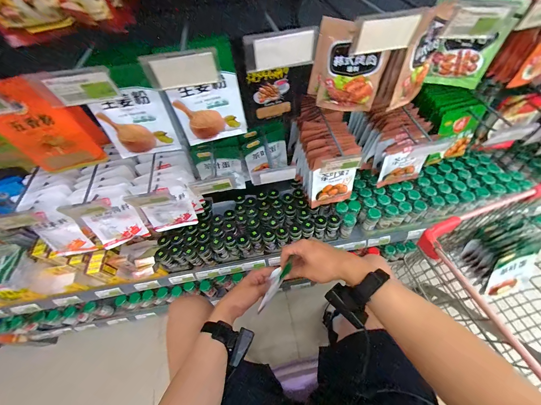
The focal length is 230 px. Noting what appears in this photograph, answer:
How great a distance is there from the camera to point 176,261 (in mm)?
734

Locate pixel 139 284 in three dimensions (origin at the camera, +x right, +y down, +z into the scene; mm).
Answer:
(-434, 271, 761)

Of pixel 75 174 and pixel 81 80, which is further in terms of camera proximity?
pixel 75 174

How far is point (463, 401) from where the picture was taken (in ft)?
0.830

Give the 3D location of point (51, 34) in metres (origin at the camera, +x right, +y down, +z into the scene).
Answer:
(-0.304, -0.233, 0.320)

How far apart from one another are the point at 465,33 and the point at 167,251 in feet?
2.689

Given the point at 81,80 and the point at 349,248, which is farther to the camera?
the point at 349,248

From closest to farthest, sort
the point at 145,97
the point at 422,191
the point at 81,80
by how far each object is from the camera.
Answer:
1. the point at 81,80
2. the point at 145,97
3. the point at 422,191

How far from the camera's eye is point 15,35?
0.302 m

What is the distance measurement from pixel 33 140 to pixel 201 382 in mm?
529

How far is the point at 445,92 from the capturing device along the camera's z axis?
662 mm

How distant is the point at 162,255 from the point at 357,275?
1.924ft

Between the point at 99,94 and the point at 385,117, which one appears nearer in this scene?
the point at 99,94

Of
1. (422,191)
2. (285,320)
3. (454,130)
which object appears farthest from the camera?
(285,320)

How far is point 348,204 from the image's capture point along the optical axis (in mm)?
759

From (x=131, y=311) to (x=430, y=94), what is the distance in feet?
4.147

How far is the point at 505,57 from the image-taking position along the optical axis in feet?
1.632

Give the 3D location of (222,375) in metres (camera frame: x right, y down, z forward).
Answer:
(-0.091, 0.328, 0.436)

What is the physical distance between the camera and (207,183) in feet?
1.686

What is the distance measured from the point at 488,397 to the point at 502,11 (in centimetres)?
49.2

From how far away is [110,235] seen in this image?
2.006 ft

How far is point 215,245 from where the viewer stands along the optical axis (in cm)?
73.6

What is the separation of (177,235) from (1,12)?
1.904 ft
